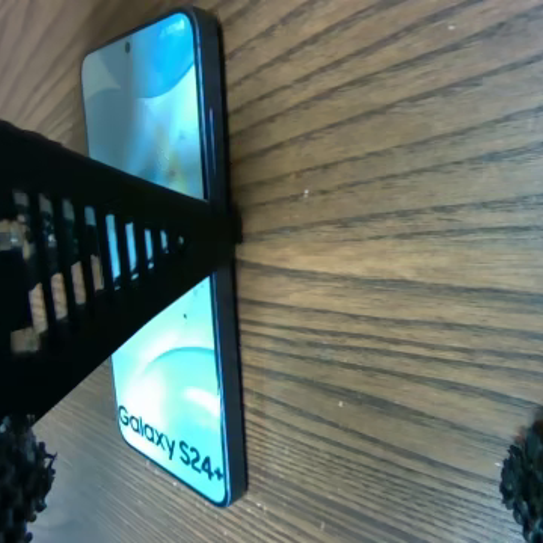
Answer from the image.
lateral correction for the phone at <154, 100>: left
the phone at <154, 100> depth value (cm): 15.4
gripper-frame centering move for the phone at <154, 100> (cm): 4.2 to the left and 5.6 up
